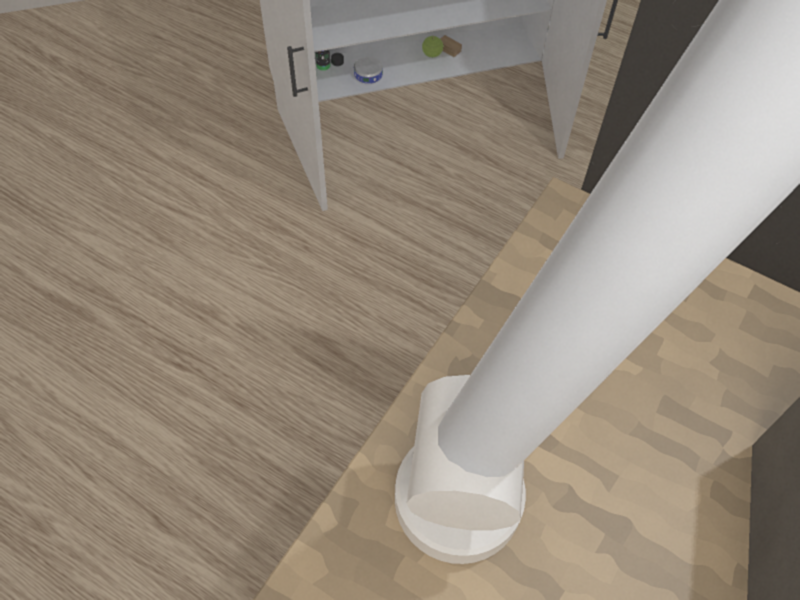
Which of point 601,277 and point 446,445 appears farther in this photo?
point 446,445

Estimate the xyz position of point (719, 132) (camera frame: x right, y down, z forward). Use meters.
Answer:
(0.122, -0.064, 0.313)

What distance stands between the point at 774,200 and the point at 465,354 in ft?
1.783

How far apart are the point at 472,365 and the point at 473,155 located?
1.479 meters

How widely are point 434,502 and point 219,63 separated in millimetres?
2064

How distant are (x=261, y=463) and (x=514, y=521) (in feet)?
3.896

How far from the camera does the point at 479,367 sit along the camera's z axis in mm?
557

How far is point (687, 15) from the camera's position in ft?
3.237

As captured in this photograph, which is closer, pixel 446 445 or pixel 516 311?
pixel 516 311

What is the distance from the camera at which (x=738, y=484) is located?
0.793 meters

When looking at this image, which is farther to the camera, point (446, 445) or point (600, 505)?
point (600, 505)

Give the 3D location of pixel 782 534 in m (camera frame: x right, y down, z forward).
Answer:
(0.323, 0.198, 0.691)

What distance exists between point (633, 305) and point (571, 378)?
8.4 cm

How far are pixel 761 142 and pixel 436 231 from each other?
5.936ft

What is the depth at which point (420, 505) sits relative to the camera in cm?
65.5

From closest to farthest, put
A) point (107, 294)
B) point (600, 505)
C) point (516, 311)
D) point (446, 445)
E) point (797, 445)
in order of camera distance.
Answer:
point (516, 311), point (446, 445), point (797, 445), point (600, 505), point (107, 294)

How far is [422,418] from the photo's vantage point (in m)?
0.678

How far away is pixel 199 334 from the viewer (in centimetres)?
193.3

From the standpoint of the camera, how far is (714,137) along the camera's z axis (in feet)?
1.035

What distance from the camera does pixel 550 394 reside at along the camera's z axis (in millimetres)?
498

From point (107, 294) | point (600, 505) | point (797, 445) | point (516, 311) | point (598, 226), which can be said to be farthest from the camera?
point (107, 294)

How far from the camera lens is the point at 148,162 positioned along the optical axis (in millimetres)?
2218

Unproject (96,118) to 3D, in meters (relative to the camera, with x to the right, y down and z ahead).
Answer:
(-0.853, -0.510, 2.302)
